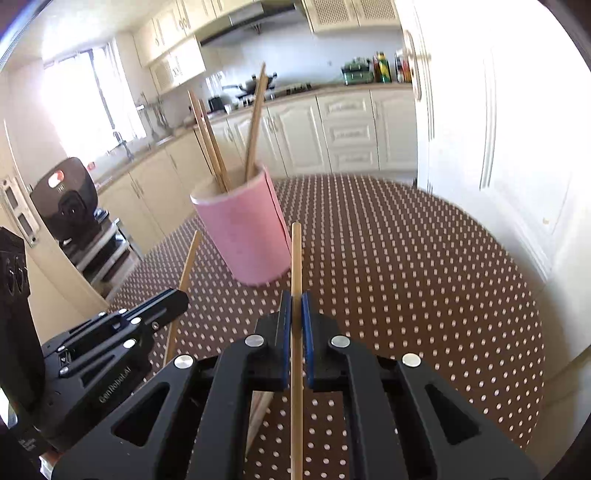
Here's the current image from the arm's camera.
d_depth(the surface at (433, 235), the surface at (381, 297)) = 0.041 m.
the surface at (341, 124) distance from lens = 1.518 m.
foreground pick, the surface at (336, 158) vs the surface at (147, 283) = The surface at (147, 283).
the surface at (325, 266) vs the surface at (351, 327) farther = The surface at (325, 266).
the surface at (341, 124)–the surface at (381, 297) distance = 1.637 m.
